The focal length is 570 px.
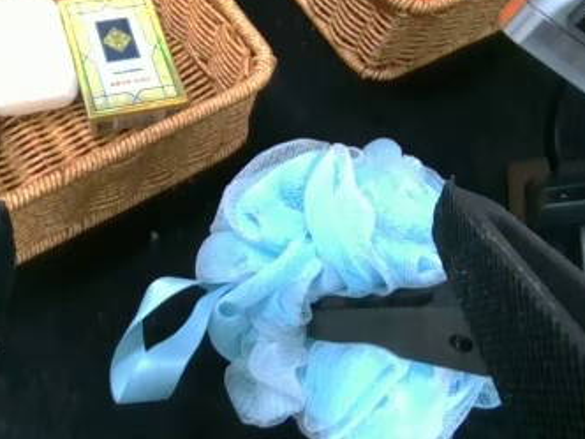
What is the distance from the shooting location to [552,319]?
9.2cm

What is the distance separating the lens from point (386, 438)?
0.707 ft

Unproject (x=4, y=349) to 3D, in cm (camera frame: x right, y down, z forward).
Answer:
(-15.0, 6.8, 27.4)

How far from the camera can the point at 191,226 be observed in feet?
1.103

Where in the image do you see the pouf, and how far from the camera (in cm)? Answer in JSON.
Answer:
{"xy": [344, 235], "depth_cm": 20.6}

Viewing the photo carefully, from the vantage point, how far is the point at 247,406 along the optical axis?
0.234 metres

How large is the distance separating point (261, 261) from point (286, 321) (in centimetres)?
2.4

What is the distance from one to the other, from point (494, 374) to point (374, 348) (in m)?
0.103

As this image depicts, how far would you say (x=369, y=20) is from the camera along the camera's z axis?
39.6 centimetres

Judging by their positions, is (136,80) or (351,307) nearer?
(351,307)

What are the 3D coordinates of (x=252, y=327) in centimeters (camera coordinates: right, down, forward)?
(-1.6, 4.2, 22.1)

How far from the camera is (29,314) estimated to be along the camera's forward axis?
0.285m

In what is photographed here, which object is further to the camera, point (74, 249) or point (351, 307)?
point (74, 249)

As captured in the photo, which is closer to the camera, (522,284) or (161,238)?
(522,284)

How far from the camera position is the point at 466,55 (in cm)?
46.0

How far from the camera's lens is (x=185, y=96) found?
345 millimetres

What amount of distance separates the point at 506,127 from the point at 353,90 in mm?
110

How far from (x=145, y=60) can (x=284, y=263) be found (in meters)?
0.197
